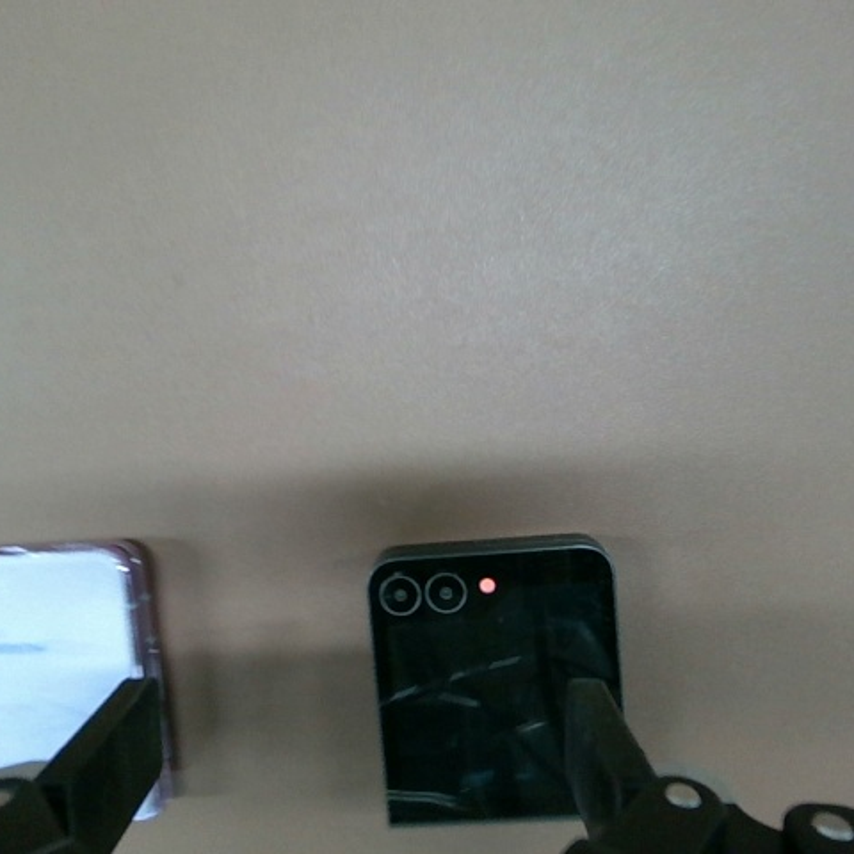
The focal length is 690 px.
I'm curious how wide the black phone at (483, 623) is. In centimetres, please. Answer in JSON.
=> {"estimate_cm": 7.0}
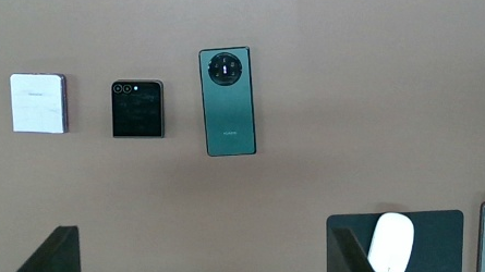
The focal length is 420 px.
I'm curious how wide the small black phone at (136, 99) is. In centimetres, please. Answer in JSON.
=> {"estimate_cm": 7.4}
